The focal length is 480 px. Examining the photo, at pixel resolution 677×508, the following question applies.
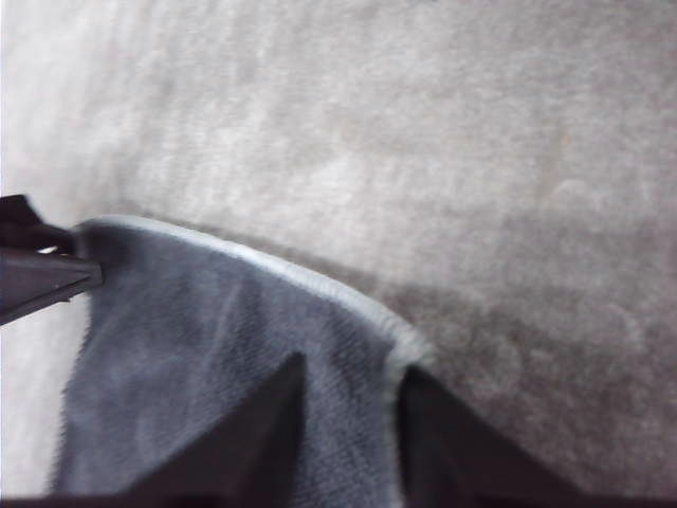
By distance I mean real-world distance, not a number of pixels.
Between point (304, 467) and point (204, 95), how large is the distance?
0.561ft

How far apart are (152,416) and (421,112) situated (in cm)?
16.0

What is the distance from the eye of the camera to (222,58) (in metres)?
0.217

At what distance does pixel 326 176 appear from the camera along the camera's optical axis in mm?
157

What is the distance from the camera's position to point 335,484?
4.87 inches

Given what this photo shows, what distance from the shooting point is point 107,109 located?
31.6 cm

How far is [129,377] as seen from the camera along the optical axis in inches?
8.49

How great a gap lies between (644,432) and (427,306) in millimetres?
52

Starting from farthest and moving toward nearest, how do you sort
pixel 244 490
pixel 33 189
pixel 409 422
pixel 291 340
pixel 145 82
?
1. pixel 33 189
2. pixel 145 82
3. pixel 291 340
4. pixel 409 422
5. pixel 244 490

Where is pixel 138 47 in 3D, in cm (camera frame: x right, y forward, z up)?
(-12.8, 29.3, 12.5)

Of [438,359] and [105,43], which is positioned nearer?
[438,359]

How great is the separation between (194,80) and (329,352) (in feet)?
0.543

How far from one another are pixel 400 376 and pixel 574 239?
0.160 feet

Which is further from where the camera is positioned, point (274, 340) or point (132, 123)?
point (132, 123)

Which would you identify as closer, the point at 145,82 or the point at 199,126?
the point at 199,126

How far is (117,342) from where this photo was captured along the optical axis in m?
0.225

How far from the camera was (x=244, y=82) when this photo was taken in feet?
0.659

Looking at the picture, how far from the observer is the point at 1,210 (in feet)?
0.779

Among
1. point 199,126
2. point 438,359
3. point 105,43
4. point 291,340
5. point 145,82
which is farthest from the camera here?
point 105,43

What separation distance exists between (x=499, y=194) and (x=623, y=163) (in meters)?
0.026

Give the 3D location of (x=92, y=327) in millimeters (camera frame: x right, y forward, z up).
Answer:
(-132, 248, -39)

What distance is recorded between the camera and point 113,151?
29.7 centimetres

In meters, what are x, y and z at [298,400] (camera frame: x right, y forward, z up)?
(-0.011, 0.105, -0.033)
